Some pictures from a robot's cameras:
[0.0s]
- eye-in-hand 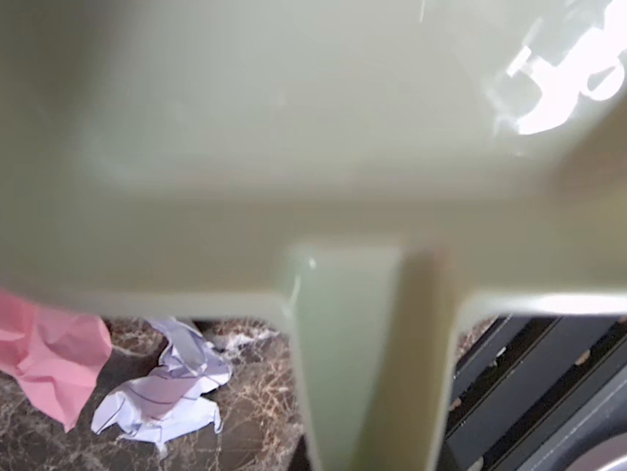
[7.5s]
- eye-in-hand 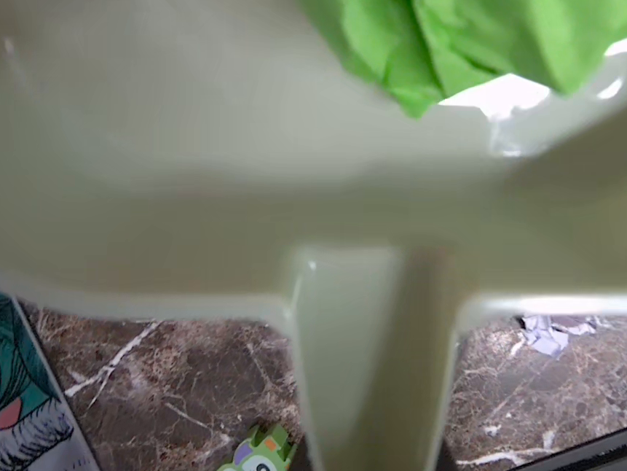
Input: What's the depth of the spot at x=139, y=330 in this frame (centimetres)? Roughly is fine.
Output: 46 cm.
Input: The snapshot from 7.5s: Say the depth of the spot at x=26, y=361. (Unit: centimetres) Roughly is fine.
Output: 54 cm.
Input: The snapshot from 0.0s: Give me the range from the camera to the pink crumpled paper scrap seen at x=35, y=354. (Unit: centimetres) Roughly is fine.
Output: 17 cm.
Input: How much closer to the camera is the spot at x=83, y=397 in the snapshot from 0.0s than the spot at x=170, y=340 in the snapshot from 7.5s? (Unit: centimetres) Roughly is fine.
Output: 26 cm.
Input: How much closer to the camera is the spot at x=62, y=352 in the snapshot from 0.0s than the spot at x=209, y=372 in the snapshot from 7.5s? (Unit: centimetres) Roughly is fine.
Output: 27 cm.
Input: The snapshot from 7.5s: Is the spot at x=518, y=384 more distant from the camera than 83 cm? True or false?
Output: False.
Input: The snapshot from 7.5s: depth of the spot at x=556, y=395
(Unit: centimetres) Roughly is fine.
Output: 36 cm.
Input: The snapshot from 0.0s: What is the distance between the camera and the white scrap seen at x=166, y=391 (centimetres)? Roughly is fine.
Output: 19 cm.
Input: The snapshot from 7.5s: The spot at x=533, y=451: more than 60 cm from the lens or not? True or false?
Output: False.
